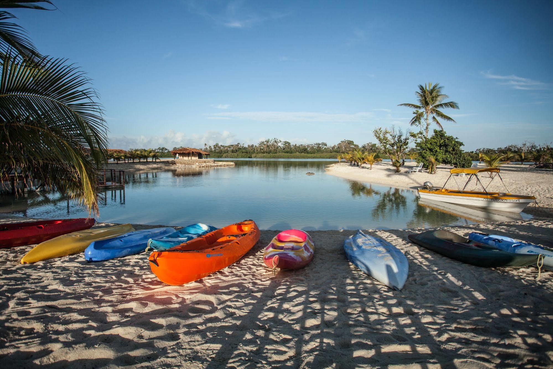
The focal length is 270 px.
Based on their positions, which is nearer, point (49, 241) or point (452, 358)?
point (452, 358)

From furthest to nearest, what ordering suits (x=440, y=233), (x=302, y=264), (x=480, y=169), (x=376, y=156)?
(x=376, y=156) → (x=480, y=169) → (x=440, y=233) → (x=302, y=264)

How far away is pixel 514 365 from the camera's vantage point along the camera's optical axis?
2740 millimetres

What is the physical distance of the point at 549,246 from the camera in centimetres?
675

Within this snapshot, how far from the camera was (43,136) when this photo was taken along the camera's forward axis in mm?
3336

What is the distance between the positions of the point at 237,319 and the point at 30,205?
50.1 ft

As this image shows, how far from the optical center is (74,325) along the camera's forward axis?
3318 millimetres

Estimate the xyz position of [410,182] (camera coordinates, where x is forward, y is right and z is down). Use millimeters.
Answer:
(24047, 11908, -185)

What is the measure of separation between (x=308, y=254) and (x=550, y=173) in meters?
26.3

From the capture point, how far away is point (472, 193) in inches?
532

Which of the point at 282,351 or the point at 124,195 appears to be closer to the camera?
the point at 282,351

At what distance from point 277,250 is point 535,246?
5.40m

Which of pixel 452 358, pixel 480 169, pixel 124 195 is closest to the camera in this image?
pixel 452 358

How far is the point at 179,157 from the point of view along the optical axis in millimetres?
56719

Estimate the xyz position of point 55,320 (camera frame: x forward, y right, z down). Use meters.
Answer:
(3.42, -2.80, 1.72)

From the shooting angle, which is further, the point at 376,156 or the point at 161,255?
the point at 376,156

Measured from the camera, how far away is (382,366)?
2.70m

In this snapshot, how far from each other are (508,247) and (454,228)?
144 inches

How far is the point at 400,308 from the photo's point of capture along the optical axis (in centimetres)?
396

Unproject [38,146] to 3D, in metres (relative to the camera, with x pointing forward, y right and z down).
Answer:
(3.28, -2.90, -0.46)

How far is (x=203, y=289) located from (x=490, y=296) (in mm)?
4678

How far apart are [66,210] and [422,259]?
14.4m

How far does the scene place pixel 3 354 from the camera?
8.99ft
